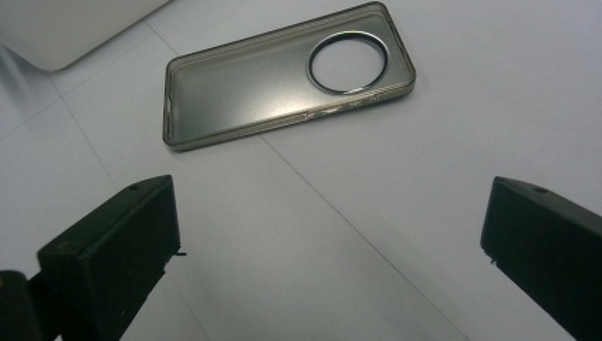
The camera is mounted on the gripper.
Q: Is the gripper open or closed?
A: It's open.
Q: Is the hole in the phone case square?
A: No, it's round.
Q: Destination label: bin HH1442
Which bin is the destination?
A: The destination is bin HH1442.
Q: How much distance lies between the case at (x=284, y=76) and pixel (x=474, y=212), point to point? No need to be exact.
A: 147 mm.
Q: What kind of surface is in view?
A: A white surface with thin lines.
